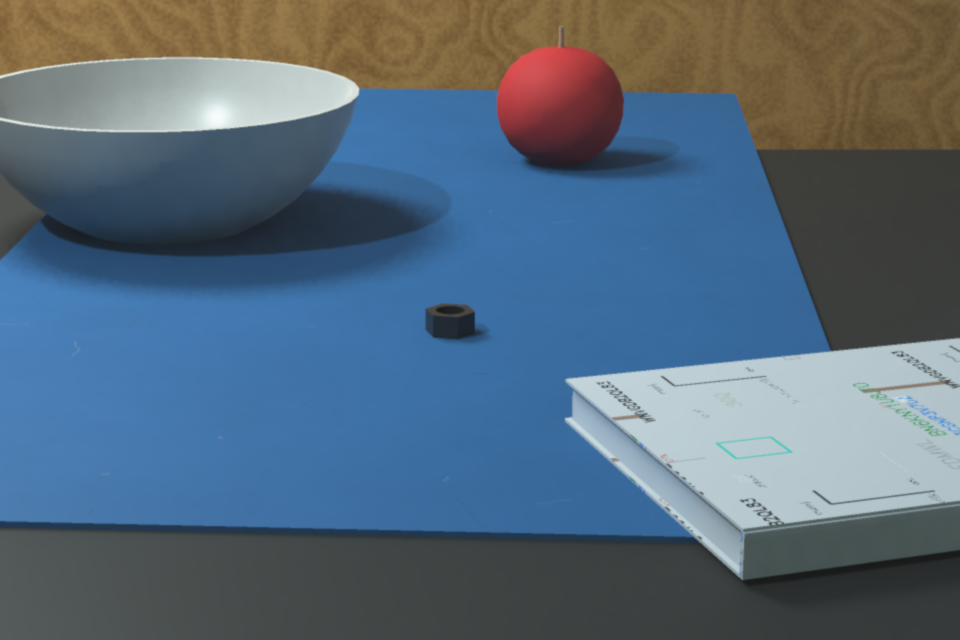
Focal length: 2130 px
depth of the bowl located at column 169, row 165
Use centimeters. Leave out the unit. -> 84.6
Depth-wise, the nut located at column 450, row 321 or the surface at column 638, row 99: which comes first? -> nut located at column 450, row 321
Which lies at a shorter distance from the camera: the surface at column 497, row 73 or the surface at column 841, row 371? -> surface at column 841, row 371
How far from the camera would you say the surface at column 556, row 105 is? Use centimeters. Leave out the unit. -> 101.3
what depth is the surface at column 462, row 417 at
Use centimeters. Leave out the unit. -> 69.2
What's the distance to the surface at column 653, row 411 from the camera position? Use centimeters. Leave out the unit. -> 65.6
